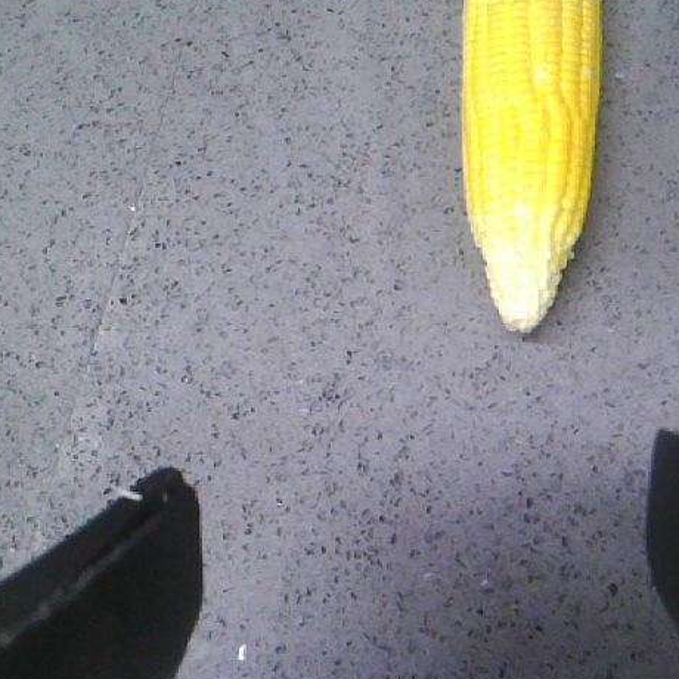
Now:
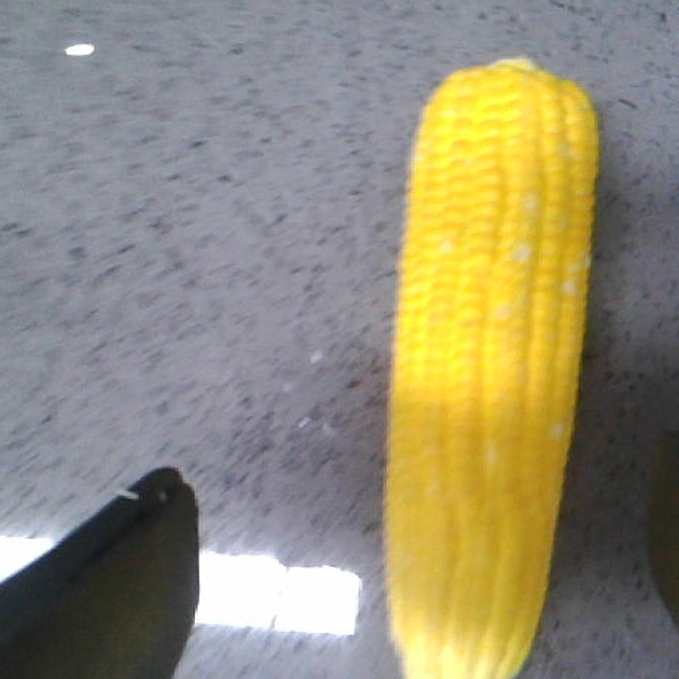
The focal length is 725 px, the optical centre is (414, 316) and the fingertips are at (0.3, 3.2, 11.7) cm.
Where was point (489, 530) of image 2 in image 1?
[542, 118]
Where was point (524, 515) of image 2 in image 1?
[568, 113]
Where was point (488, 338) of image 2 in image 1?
[532, 9]
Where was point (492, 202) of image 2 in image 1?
out of view
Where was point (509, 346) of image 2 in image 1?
[547, 9]
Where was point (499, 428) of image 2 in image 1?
[544, 56]
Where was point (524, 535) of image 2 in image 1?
[569, 126]
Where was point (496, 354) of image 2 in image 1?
[538, 16]
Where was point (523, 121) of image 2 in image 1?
out of view
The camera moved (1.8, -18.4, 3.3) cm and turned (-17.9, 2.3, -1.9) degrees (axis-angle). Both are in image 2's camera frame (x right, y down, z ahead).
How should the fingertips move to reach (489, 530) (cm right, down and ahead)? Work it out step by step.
In image 1: (542, 118)
Lens distortion: small
Corrected for the turn = (542, 118) rotated by (17.9, -2.3, 1.9) degrees = (540, -150)
Parallax in y = -150 − 530 = -680 px
Pixels from centre = -150 − 316 = -466 px
Depth = (focal length × move down − pixels from centre × move ahead) ÷ parallax = (725 × (-18.4) − (-466) × 3.3) ÷ (-680) = (-13340 − (-1537.8)) ÷ (-680) = -11802.2 ÷ (-680) = 17.4 cm
Right of the camera = (x − centre x) × depth ÷ focal length = (489 − 414) × 17.4 ÷ 725 = 1.8 cm
Down from the camera = (y − centre y) × depth ÷ focal length = (530 − 316) × 17.4 ÷ 725 = 5.1 cm
From the fingertips = (right, down, depth) − fingertips = (1.8, 5.1, 17.4) − (0.3, 3.2, 11.7) = (1.5, 1.9, 5.7) cm
Between the fingers? no
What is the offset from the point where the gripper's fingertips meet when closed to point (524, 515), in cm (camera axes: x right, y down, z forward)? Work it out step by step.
In image 1: (568, 113)
Lens distortion: small
Corrected for the turn = (568, 113) rotated by (17.9, -2.3, 1.9) degrees = (570, -155)
Parallax in y = -155 − 515 = -670 px
Pixels from centre = -155 − 316 = -471 px
Depth = (focal length × move down − pixels from centre × move ahead) ÷ parallax = (725 × (-18.4) − (-471) × 3.3) ÷ (-670) = (-13340 − (-1554.3)) ÷ (-670) = -11785.7 ÷ (-670) = 17.6 cm
Right of the camera = (x − centre x) × depth ÷ focal length = (524 − 414) × 17.6 ÷ 725 = 2.7 cm
Down from the camera = (y − centre y) × depth ÷ focal length = (515 − 316) × 17.6 ÷ 725 = 4.8 cm
From the fingertips = (right, down, depth) − fingertips = (2.7, 4.8, 17.6) − (0.3, 3.2, 11.7) = (2.4, 1.6, 5.9) cm
Between the fingers? no
